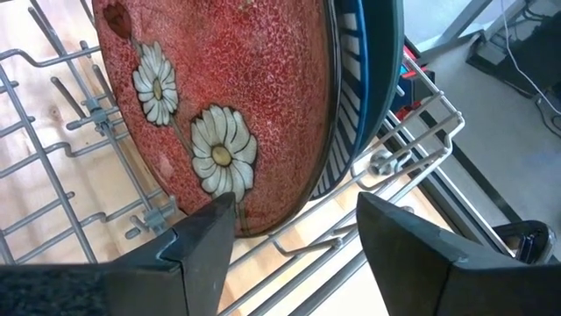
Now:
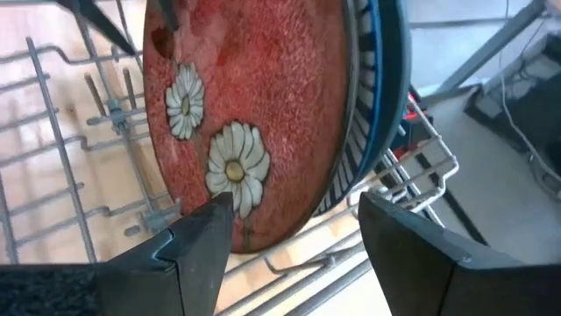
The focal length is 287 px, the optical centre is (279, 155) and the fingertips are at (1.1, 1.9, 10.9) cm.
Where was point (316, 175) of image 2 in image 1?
[306, 159]
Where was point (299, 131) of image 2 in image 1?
[283, 113]
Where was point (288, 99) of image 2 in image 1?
[268, 80]
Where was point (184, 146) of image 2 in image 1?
[164, 132]
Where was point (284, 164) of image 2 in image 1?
[272, 147]
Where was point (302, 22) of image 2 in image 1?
out of view
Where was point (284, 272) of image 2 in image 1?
[294, 254]
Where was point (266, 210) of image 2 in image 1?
[260, 193]
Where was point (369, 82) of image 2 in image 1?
[354, 49]
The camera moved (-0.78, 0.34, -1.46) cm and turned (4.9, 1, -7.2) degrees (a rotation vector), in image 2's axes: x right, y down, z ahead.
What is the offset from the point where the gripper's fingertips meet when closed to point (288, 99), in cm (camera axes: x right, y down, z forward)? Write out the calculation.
Same point in image 1: (268, 80)
Lens distortion: small
Corrected for the turn = (268, 80) rotated by (-4.9, -1, 7.2) degrees = (271, 105)
Parallax in x = 271 − 288 = -17 px
Pixels from centre = 271 − 279 = -8 px
Depth = (focal length × move right − pixels from centre × move ahead) ÷ parallax = (287 × (-0.78) − (-8) × (-1.46)) ÷ (-17) = (-223.86 − 11.68) ÷ (-17) = -235.54 ÷ (-17) = 13.9 cm
Right of the camera = (x − centre x) × depth ÷ focal length = (288 − 279) × 13.9 ÷ 287 = 0.4 cm
Down from the camera = (y − centre y) × depth ÷ focal length = (99 − 155) × 13.9 ÷ 287 = -2.7 cm
From the fingertips = (right, down, depth) − fingertips = (0.4, -2.7, 13.9) − (1.1, 1.9, 10.9) = (-0.7, -4.6, 3.0) cm
If I closed now, would that point be between the fingertips? no
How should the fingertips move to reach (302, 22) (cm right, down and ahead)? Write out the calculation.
Same point in image 1: out of view, so can't triangulate
Depth ≈ 13.1 cm
Right of the camera = (x − centre x) × depth ÷ focal length = (302 − 279) × 13.1 ÷ 287 = 1.0 cm
Down from the camera = (y − centre y) × depth ÷ focal length = (22 − 155) × 13.1 ÷ 287 = -6.1 cm
From the fingertips = (right, down, depth) − fingertips = (1.0, -6.1, 13.1) − (1.1, 1.9, 10.9) = (-0.1, -8.0, 2.2) cm
If I closed now, would that point be between the fingertips? no
